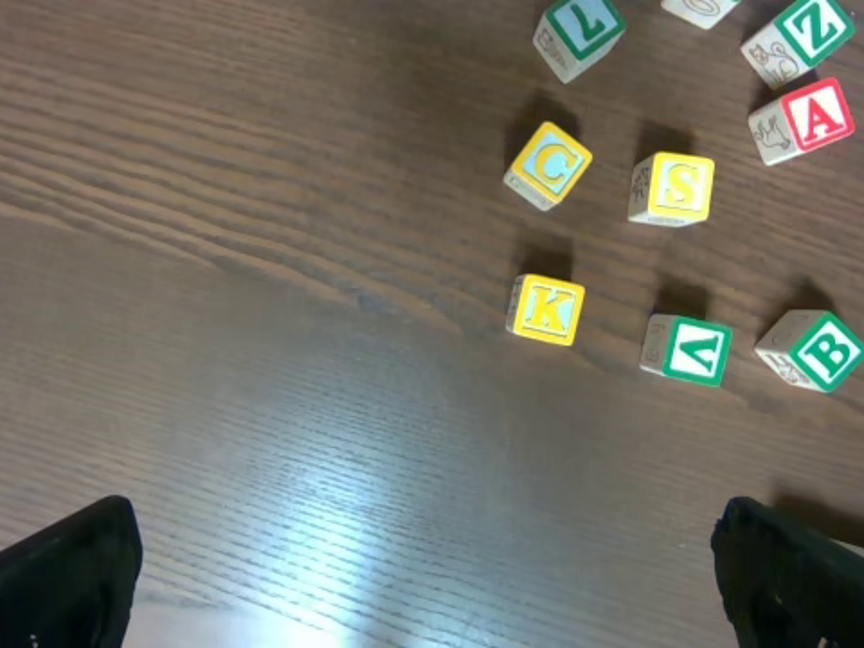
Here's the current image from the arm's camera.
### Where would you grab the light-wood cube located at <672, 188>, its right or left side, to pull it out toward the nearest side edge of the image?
Right.

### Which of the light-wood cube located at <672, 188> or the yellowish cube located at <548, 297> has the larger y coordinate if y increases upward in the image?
The light-wood cube.

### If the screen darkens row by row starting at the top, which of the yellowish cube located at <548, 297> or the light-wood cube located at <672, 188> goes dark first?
The light-wood cube.

